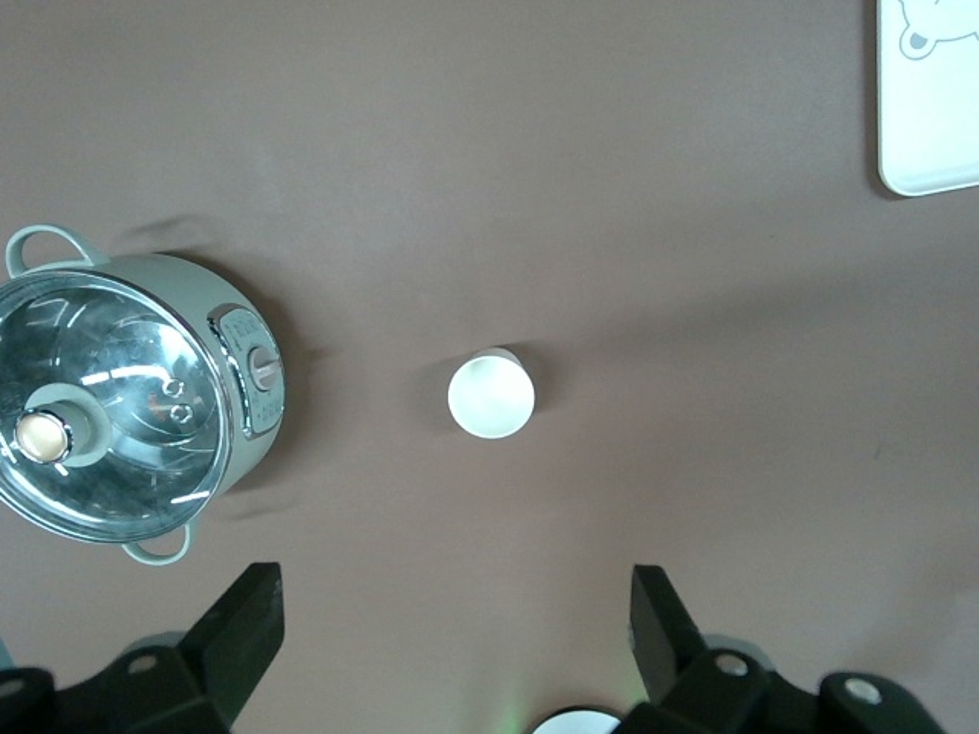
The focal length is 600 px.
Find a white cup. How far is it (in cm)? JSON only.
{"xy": [491, 390], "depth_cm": 53.3}
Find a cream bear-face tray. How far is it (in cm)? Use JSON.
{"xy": [926, 37], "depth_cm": 51.5}
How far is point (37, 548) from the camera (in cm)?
68.6
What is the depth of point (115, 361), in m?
0.546
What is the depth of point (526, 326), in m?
0.597
